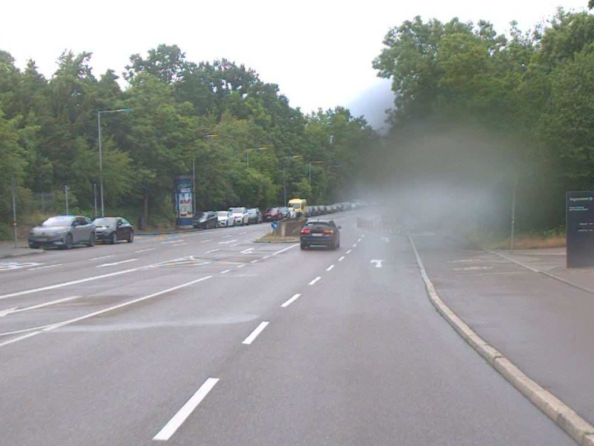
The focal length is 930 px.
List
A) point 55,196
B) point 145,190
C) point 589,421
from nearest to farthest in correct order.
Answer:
1. point 589,421
2. point 55,196
3. point 145,190

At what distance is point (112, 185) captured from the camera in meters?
67.2

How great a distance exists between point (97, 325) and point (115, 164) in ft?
173

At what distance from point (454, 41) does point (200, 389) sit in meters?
41.1

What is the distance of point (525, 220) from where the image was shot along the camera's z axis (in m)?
49.3

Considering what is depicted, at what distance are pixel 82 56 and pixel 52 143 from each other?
12397mm

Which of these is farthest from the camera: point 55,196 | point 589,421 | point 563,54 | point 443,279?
point 55,196

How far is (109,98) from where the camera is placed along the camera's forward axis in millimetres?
72967

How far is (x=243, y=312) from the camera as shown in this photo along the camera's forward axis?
17.7 metres

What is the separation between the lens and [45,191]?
211 feet

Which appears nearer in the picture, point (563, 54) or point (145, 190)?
point (563, 54)

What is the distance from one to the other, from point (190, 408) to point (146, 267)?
23.9 metres

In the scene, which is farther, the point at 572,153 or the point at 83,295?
the point at 572,153

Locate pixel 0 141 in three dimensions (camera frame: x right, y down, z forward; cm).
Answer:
(-1596, -418, 5134)

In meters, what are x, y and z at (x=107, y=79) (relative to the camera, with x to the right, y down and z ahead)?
(-14.74, -10.62, 73.72)

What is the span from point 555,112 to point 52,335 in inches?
1262

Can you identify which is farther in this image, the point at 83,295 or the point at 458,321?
the point at 83,295

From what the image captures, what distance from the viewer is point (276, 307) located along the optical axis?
18.5 m

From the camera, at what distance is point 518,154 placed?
144 ft

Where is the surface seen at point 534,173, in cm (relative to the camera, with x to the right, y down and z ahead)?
(1076, -215, 4171)

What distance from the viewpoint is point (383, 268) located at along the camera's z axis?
3163 cm

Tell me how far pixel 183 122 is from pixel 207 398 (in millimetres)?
68168

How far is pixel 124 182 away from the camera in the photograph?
219ft
